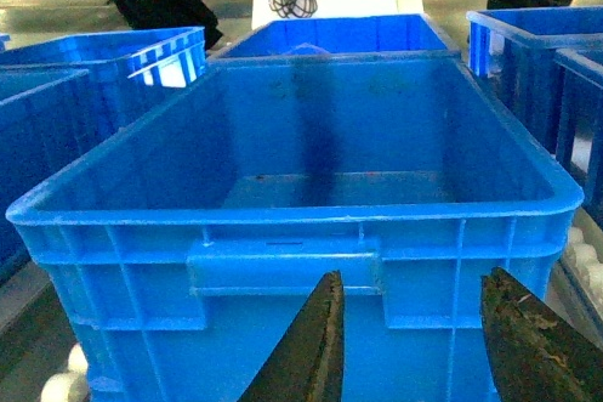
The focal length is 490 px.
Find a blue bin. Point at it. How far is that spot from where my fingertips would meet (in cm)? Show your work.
Where the fingertips would meet: pixel (391, 311), depth ≈ 10.1 cm
Blue bin: pixel (183, 239), depth ≈ 26.2 cm
Forward = object depth - fingertip depth = 26.2 - 10.1 = 16.1 cm
Right of the fingertips ≈ -9.8 cm
Down from the fingertips ≈ -0.2 cm
Total distance = √(forward² + right² + down²) = √(16.1² + (-9.8)² + (-0.2)²) = 18.8 cm
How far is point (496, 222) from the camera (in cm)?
24.9
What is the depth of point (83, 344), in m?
0.309
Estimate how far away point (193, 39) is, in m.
1.018
